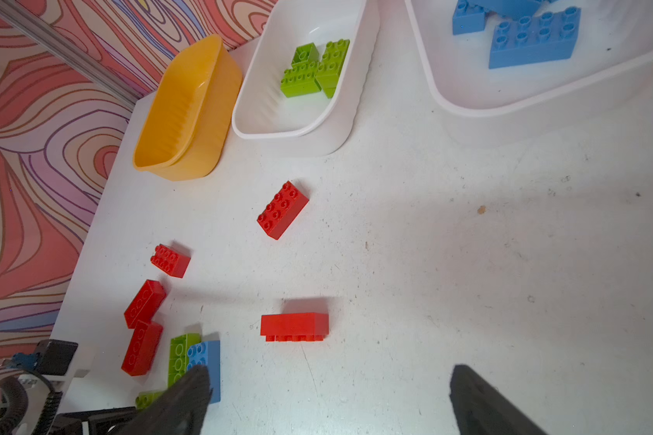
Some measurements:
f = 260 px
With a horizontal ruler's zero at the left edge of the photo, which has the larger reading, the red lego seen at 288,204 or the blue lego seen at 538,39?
The blue lego
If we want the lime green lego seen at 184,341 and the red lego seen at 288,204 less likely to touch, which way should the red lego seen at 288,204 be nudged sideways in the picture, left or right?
Right
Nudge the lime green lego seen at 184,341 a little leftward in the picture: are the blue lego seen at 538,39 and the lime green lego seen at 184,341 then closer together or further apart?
Further apart
